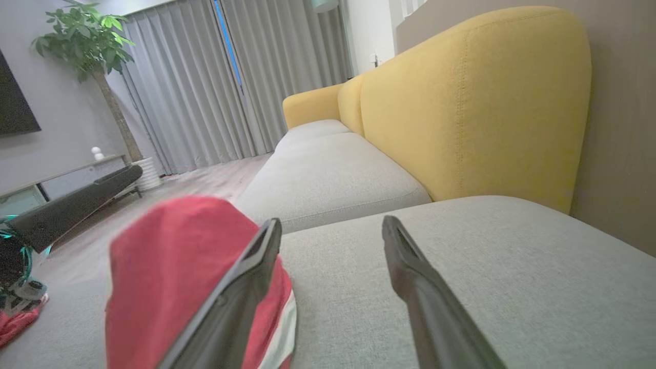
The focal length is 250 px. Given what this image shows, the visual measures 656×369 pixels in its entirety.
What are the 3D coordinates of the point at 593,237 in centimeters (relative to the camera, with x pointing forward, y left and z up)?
(30.1, -32.9, -4.1)

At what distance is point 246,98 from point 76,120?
1.802m

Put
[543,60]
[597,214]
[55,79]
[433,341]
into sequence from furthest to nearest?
[55,79]
[597,214]
[543,60]
[433,341]

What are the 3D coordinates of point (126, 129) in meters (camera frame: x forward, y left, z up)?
(2.771, 2.260, 0.846)

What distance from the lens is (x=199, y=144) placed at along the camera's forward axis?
11.554 feet

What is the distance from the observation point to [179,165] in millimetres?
3593

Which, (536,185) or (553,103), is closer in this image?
(553,103)

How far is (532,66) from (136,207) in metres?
2.907

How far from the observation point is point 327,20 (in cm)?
309.2

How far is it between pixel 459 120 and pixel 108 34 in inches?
140.75

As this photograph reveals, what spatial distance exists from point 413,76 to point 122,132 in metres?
3.311

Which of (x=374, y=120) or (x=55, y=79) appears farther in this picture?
(x=55, y=79)

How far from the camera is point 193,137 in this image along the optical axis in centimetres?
348.3

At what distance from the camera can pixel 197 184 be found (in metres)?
2.722

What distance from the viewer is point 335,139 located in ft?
4.373

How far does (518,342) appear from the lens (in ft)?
0.640

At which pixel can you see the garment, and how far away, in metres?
(173,266), 0.200 metres

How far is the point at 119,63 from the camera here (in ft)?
8.267
